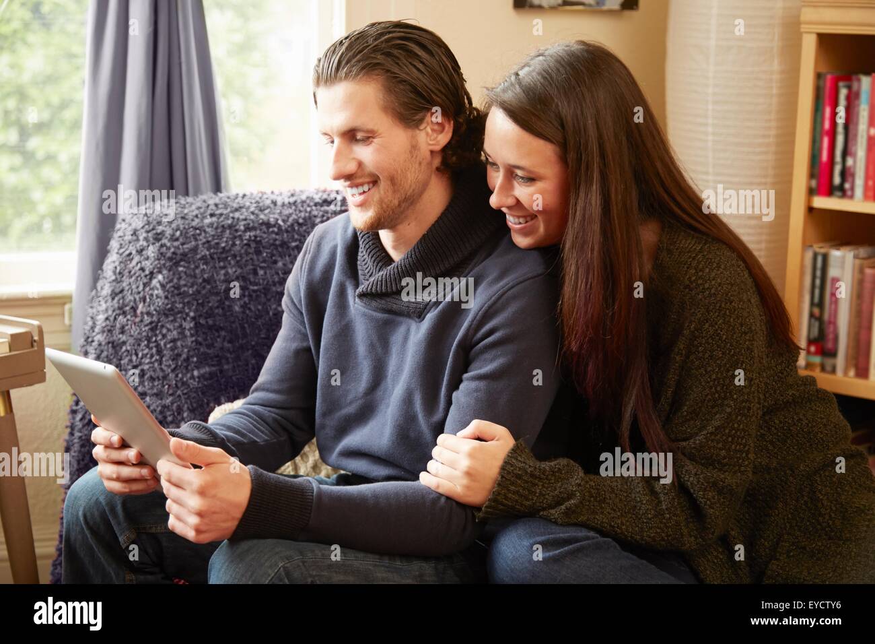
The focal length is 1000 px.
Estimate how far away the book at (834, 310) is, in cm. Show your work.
Edges: (837, 247), (827, 372)
Physical size ≈ 28.6 cm
Size in pixels = √((837 - 827)² + (372 - 247)²) = 125 px
Distance from the camera = focal length · physical size / size in pixels = 1000 · 28.6 / 125 = 228.8 cm
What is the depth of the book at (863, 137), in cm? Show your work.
Edges: (867, 75), (861, 199)
Physical size ≈ 27.5 cm
Size in pixels = √((867 - 861)² + (199 - 75)²) = 124 px
Distance from the camera = focal length · physical size / size in pixels = 1000 · 27.5 / 124 = 221.8 cm
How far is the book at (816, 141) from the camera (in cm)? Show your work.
Edges: (820, 73), (812, 194)
Physical size ≈ 27.5 cm
Size in pixels = √((820 - 812)² + (194 - 73)²) = 121 px
Distance from the camera = focal length · physical size / size in pixels = 1000 · 27.5 / 121 = 227.3 cm
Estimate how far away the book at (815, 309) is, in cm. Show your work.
Edges: (819, 247), (812, 369)
Physical size ≈ 28.3 cm
Size in pixels = √((819 - 812)² + (369 - 247)²) = 122 px
Distance from the camera = focal length · physical size / size in pixels = 1000 · 28.3 / 122 = 232.0 cm
